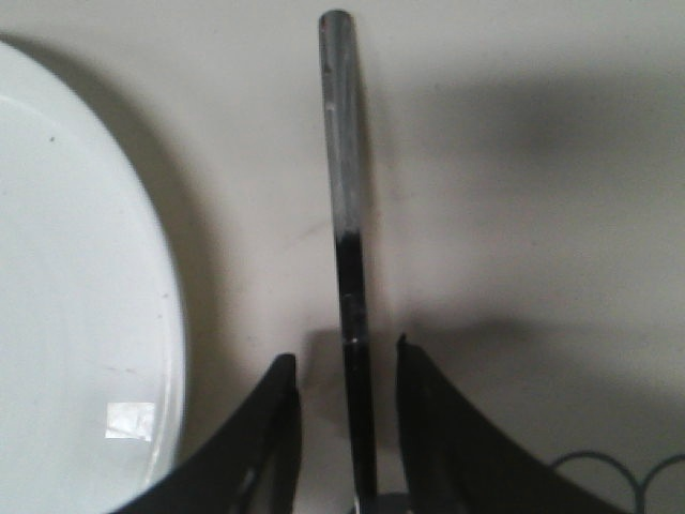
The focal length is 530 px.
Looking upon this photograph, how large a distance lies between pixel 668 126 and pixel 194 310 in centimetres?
12.5

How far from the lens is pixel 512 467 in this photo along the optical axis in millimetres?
70

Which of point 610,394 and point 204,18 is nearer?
point 610,394

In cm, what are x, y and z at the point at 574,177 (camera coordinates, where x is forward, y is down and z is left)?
(12.8, -1.6, -5.7)

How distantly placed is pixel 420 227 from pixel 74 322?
0.314ft

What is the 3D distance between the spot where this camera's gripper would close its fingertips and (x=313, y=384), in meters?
0.019

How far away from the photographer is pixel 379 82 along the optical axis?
0.453 ft

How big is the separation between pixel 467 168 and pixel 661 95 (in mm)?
48

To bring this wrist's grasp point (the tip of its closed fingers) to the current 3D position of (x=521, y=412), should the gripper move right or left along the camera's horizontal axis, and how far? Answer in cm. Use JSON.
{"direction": "right", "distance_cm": 4.0}

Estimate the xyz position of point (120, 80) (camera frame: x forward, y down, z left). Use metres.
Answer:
(0.148, -0.046, 0.061)

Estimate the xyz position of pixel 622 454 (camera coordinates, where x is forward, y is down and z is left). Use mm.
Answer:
(121, 48, -65)

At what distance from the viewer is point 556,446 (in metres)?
0.123

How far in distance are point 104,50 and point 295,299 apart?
0.089 metres

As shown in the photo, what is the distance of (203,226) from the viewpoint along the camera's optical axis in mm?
141

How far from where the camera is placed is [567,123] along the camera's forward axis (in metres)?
0.130

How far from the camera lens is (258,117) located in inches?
5.57

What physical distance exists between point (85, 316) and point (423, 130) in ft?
0.336

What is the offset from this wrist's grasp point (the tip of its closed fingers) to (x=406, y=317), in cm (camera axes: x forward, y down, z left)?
(1.5, -1.4, -1.4)

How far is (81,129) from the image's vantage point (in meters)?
0.127

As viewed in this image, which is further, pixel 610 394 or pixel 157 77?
pixel 157 77

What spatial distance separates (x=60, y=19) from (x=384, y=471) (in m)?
0.152

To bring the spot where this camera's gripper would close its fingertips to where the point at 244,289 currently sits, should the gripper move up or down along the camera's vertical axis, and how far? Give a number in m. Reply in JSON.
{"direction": "up", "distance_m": 0.020}

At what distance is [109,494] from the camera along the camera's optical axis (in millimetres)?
136

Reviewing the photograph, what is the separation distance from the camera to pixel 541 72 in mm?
132
